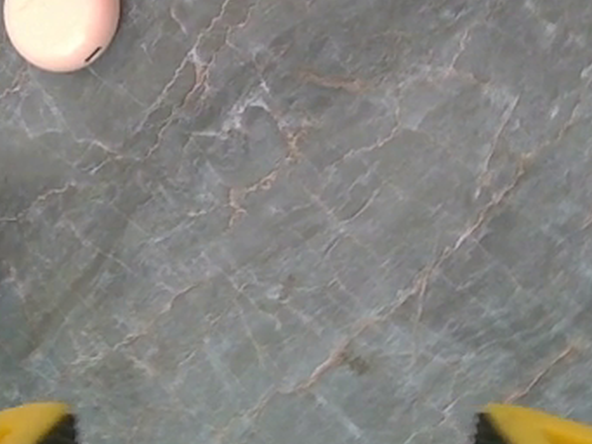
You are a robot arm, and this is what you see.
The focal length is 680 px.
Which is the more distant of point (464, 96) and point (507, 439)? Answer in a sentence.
Of point (464, 96) and point (507, 439), the more remote from the camera is point (464, 96).
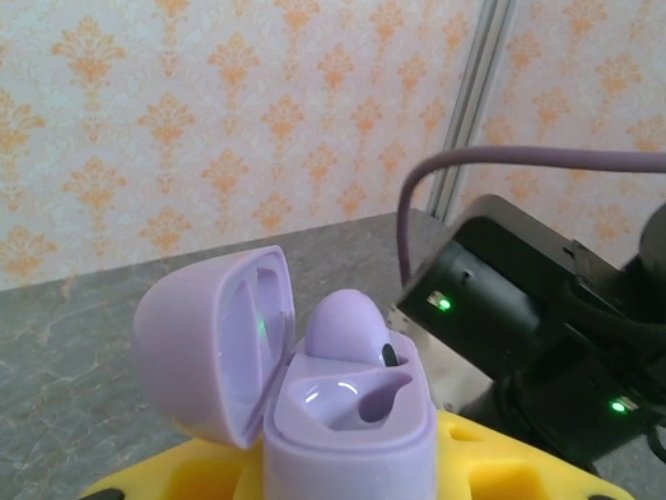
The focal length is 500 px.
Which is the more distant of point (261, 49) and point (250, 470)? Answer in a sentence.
Of point (261, 49) and point (250, 470), the more remote from the camera is point (261, 49).
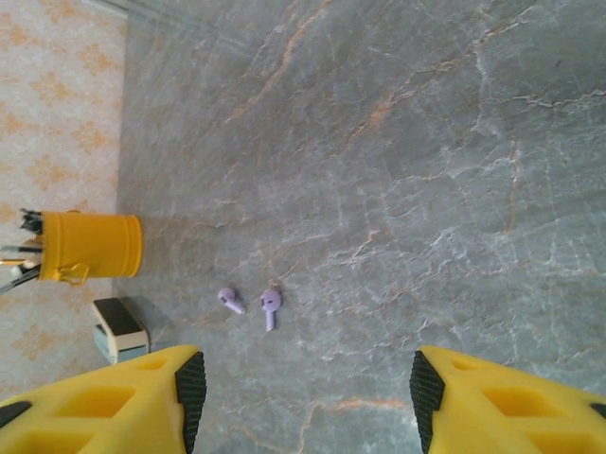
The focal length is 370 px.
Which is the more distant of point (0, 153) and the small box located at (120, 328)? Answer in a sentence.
Of point (0, 153) and the small box located at (120, 328), the more remote from the camera is point (0, 153).
